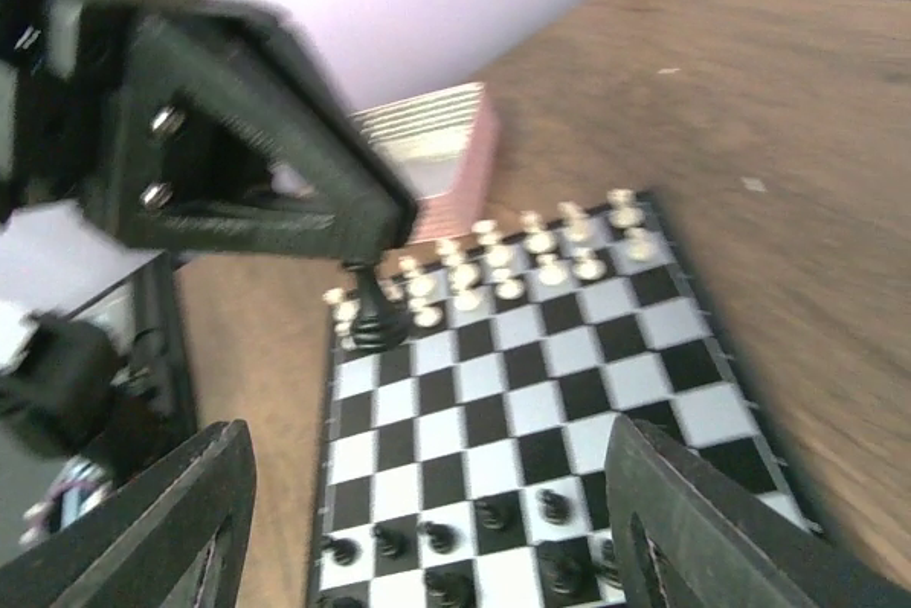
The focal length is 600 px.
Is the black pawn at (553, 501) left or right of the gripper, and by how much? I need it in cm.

About 6.8 centimetres to the right.

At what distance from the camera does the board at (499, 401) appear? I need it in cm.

About 38.1 centimetres from the camera.

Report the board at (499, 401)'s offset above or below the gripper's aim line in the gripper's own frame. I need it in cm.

It's 18.2 centimetres down in the gripper's frame.

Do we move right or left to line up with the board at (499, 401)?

Right, judging by the image.

